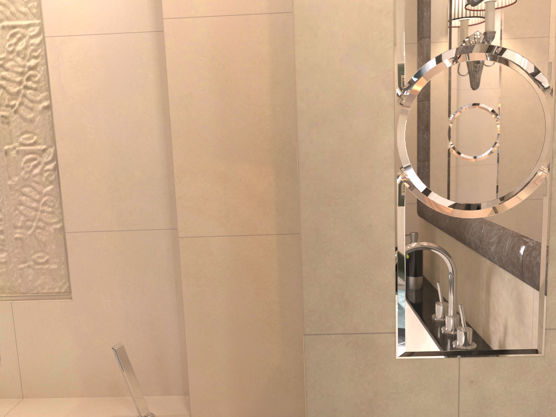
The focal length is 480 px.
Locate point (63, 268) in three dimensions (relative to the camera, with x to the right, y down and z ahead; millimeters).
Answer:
(-748, 210, 1682)

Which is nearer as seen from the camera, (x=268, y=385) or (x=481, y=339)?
(x=481, y=339)

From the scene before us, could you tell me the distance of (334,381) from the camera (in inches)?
28.1

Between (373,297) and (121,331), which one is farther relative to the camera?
(121,331)

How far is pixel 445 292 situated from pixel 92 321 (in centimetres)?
136

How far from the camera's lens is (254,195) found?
1.44m

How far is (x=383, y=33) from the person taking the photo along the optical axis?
2.10 feet

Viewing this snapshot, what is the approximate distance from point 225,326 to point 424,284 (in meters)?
0.94

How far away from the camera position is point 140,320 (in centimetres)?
167

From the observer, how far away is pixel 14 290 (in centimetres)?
170

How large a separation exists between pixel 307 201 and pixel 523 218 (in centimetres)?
30

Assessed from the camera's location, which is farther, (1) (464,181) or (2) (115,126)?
(2) (115,126)

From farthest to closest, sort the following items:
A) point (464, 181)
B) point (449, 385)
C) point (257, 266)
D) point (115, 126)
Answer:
1. point (115, 126)
2. point (257, 266)
3. point (449, 385)
4. point (464, 181)

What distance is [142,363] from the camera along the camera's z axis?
66.7 inches

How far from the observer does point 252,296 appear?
4.89ft

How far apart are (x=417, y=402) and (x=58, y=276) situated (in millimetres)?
1379

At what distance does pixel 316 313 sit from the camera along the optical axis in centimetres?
70

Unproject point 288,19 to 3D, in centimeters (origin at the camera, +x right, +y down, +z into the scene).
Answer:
(3, -54, 137)

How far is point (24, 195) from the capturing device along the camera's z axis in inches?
65.1

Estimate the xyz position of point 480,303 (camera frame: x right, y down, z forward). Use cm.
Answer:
(29, 13, 68)

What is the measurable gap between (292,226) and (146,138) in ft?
1.87

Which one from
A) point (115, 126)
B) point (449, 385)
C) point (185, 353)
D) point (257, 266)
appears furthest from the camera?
point (185, 353)

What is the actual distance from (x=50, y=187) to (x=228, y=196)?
2.16 feet
